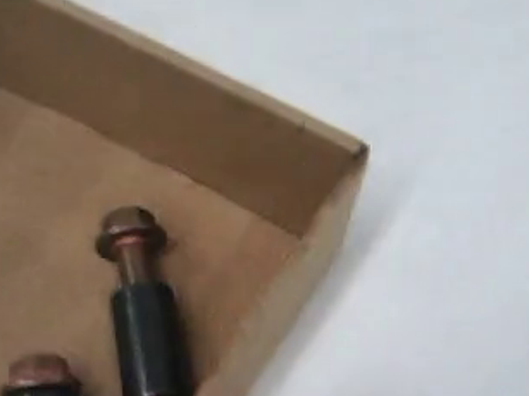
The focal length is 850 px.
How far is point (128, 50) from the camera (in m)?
0.225
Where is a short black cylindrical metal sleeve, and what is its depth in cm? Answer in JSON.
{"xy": [155, 372], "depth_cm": 21.6}
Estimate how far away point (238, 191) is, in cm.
25.2
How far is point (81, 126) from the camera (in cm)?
26.6
